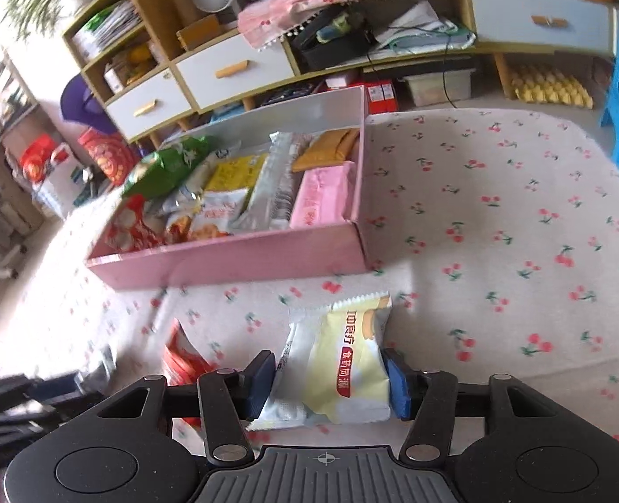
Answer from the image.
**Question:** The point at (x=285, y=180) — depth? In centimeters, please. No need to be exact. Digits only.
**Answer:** 25

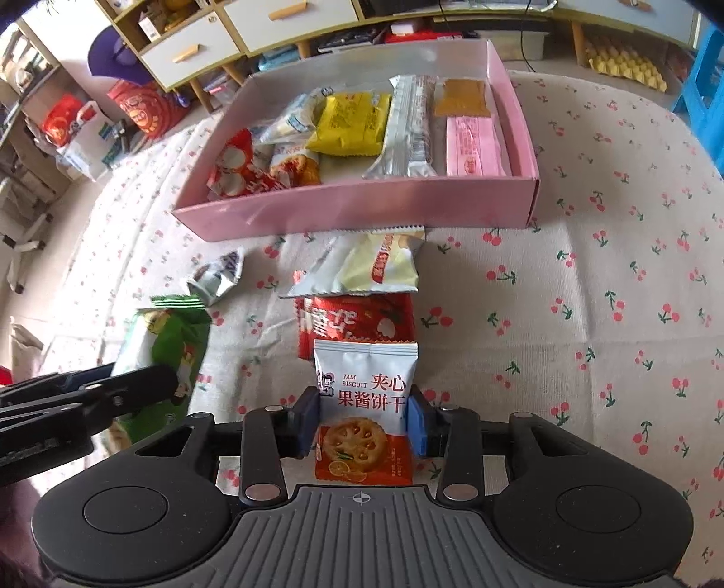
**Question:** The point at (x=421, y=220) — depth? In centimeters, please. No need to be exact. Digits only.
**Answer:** 20

